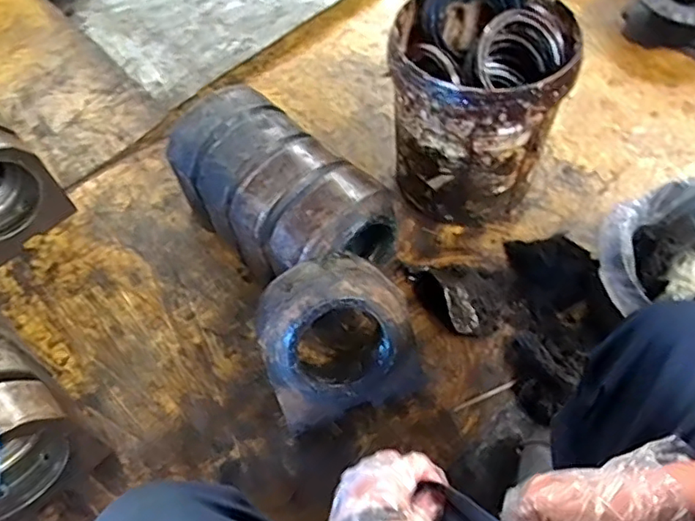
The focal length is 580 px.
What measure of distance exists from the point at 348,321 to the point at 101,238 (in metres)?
0.56

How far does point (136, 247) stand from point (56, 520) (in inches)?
20.53

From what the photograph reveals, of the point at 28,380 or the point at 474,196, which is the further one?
the point at 474,196

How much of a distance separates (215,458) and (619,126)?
46.68 inches

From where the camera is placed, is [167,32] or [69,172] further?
[167,32]

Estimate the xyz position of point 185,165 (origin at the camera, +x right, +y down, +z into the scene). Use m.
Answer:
(-0.289, -0.168, 1.030)

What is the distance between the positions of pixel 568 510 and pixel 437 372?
591 millimetres

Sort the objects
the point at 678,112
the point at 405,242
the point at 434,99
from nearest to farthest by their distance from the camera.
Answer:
the point at 434,99 < the point at 405,242 < the point at 678,112

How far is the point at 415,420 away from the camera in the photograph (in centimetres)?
93.9

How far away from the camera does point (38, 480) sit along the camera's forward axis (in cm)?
86.1

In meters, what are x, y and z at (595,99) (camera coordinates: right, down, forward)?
(0.621, -0.404, 1.458)

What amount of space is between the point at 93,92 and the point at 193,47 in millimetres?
283

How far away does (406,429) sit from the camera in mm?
933

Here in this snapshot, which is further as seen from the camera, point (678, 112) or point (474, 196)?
point (678, 112)

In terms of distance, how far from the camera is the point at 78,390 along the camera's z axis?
1011 mm

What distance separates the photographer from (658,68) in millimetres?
1557

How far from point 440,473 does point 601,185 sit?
1003 mm

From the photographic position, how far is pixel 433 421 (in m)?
0.93

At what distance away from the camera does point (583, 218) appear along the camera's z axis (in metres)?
1.20

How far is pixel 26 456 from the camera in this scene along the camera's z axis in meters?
0.88

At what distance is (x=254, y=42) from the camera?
148.5 centimetres

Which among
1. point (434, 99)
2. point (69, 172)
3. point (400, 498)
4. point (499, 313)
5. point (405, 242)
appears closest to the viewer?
point (400, 498)

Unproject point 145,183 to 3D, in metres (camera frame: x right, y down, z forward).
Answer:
(-0.446, -0.170, 1.273)
